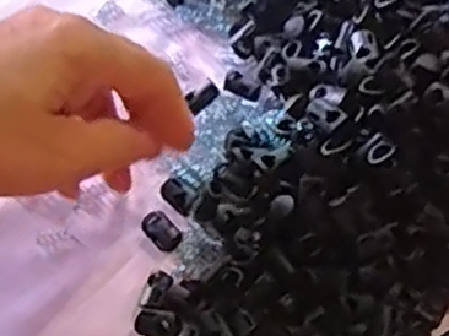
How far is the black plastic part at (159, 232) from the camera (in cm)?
38.8
